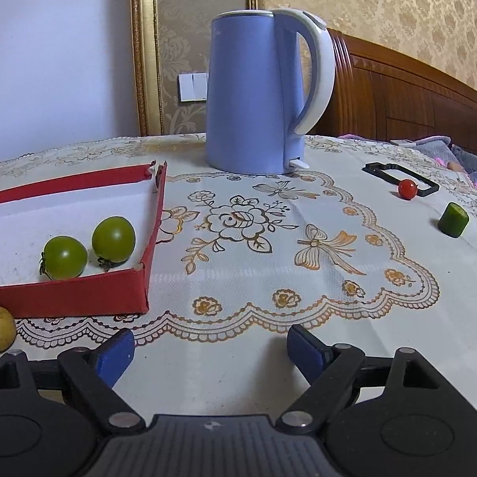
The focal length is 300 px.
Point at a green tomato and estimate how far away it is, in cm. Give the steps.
Pixel: (112, 237)
Endpoints: (105, 260), (123, 217)
Size in pixels = √((123 − 105)² + (260 − 217)²) = 47 px
Physical size ≈ 3.4 cm
Distance = focal length × physical size / size in pixels = 300 × 3.4 / 47 = 21.7 cm
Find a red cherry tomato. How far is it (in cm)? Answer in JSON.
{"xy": [408, 189], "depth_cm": 31.1}
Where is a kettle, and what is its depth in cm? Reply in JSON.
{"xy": [259, 118], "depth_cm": 33.3}
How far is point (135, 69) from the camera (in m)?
0.69
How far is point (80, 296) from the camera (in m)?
0.16
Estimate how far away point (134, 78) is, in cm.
70.9
